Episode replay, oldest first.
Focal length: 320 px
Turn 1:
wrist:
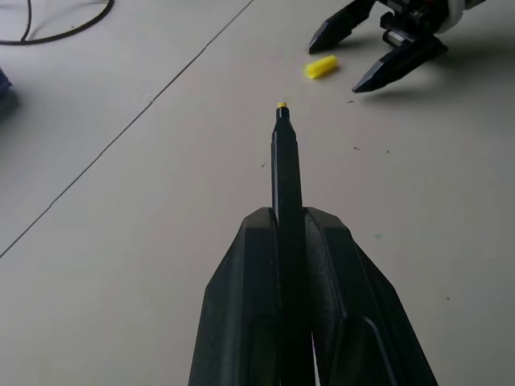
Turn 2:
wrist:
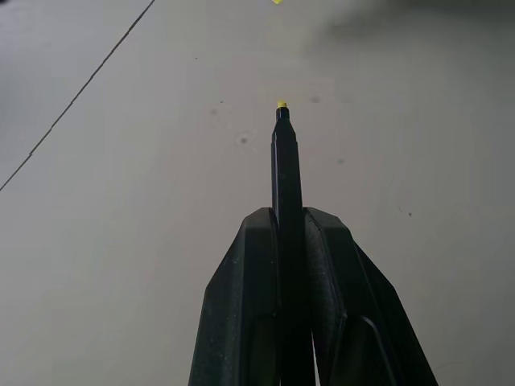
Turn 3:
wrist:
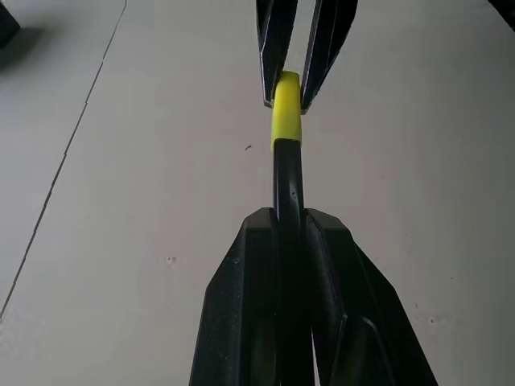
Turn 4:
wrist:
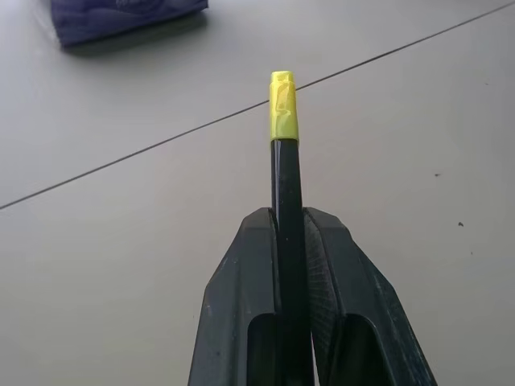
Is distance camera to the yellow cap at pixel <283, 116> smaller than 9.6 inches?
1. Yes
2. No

1.

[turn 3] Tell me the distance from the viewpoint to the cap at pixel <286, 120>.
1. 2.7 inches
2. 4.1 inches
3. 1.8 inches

2.

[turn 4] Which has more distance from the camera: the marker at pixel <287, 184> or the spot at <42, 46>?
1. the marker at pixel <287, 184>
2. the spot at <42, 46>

2.

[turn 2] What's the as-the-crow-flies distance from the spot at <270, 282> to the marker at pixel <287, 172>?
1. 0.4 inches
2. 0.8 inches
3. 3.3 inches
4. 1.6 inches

4.

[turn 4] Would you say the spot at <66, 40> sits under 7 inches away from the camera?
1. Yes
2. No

2.

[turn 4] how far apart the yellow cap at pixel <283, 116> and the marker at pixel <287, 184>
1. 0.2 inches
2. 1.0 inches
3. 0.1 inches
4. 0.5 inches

2.

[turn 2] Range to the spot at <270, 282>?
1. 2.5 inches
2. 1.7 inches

1.

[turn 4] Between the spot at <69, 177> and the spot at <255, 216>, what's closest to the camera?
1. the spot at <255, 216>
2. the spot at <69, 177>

1.

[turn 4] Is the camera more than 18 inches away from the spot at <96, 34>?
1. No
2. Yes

1.

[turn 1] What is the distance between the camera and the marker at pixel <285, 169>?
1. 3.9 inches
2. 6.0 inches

1.

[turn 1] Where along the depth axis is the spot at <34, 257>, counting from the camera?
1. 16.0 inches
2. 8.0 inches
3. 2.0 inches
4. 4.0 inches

2.

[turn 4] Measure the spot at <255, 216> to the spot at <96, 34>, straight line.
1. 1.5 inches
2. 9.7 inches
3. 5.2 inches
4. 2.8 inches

2.

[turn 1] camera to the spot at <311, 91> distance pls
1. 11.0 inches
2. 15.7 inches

1.

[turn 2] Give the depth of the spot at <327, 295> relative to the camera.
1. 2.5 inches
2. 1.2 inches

1.

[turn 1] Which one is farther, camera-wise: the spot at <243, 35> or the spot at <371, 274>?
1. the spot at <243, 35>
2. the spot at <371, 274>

1.

